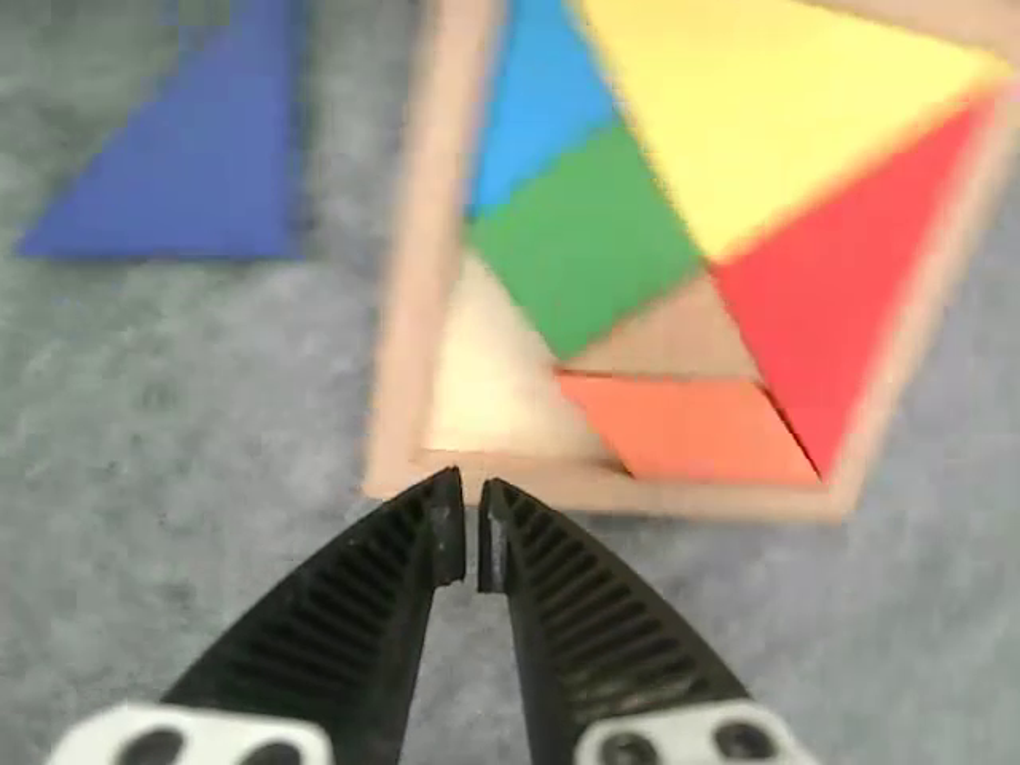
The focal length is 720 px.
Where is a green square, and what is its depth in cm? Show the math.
Location: (585, 246)
Opposite edges: (511, 294), (660, 193)
Size in pixels = sqrt((660 - 511)^2 + (294 - 193)^2) = 180 px
True size ≈ 3.7 cm
Distance = focal length * true size / size in pixels = 720 * 3.7 / 180 = 14.8 cm
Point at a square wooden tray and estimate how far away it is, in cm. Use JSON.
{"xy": [458, 27], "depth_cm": 13.3}
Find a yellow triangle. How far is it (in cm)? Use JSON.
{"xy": [759, 102], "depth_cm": 14.5}
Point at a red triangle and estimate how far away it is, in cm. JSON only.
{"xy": [813, 290], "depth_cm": 16.7}
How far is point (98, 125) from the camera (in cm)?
12.9
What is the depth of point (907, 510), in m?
0.216
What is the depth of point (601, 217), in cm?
14.8
